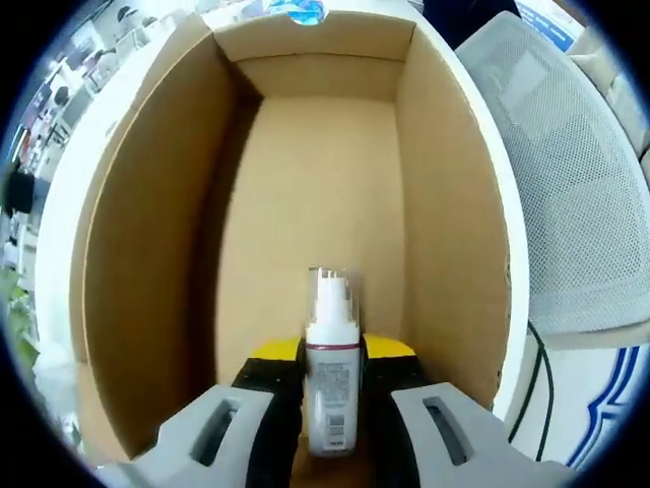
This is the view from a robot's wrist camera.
farther target (the point at (424,84), the point at (286,86)):
the point at (286,86)
the little spray bottle at pixel (330,382) depth (from camera):
0.088 metres
distance from the point at (179,264) to the little spray bottle at pixel (330,382):
0.113 metres
distance from camera to the point at (171,298):
0.101 metres
more distant of the point at (499,342) / the point at (179,264):
the point at (179,264)
